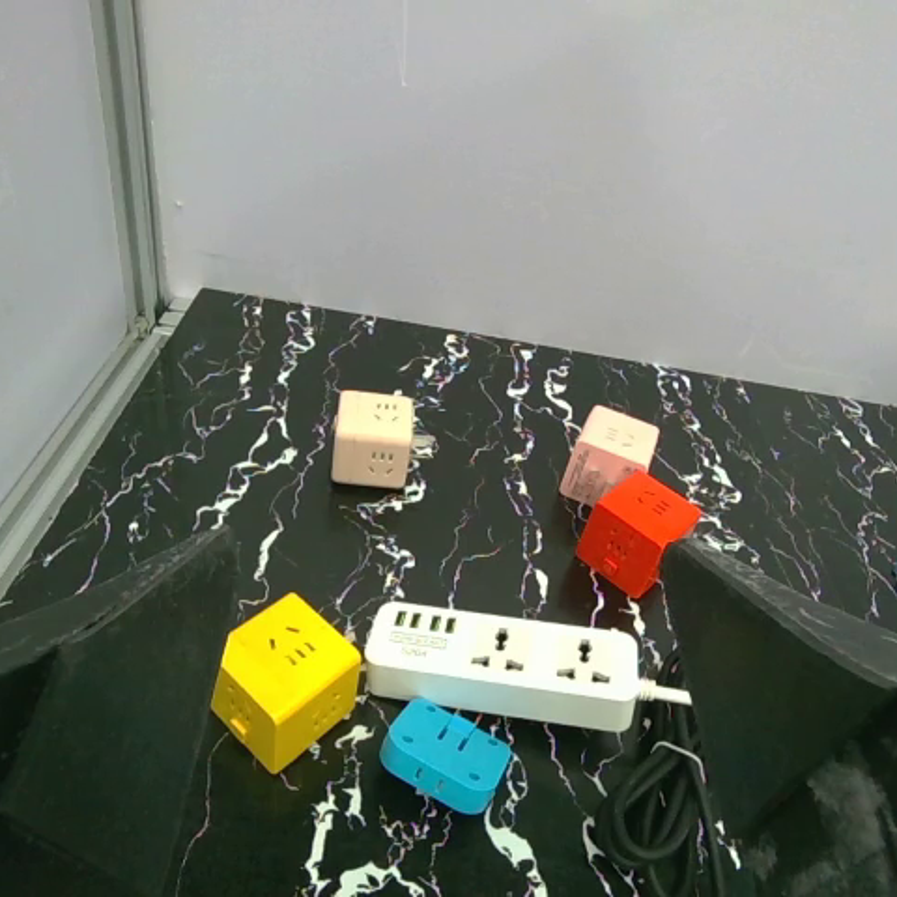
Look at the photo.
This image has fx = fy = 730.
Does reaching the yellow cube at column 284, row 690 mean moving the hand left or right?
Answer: Confirmed: left.
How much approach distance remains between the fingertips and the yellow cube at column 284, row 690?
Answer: Still 65 mm.
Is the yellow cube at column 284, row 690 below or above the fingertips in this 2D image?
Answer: In the 2D image, the yellow cube at column 284, row 690 is below the fingertips.
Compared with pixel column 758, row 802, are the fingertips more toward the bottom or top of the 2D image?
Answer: The fingertips are nearer the top of the 2D image than pixel column 758, row 802.
